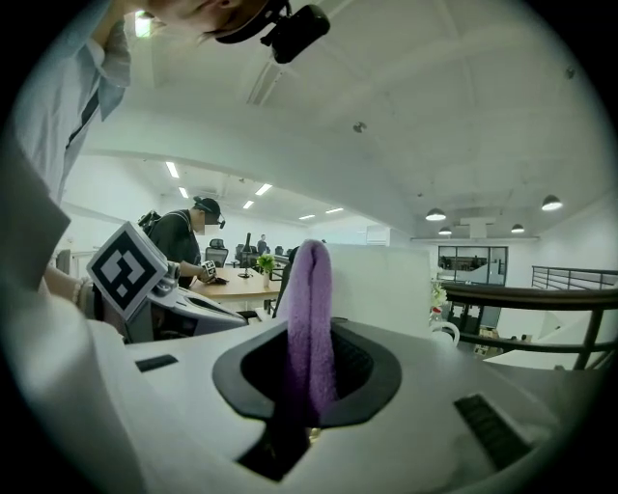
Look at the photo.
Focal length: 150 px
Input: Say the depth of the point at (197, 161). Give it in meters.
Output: 1.448 meters
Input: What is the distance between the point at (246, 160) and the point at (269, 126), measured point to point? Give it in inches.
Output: 29.4 inches
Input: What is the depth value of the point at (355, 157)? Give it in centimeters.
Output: 298.0 centimeters
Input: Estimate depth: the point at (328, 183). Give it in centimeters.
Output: 271.5 centimeters
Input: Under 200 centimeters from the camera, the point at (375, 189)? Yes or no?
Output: no
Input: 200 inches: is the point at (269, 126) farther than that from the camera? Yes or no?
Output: no
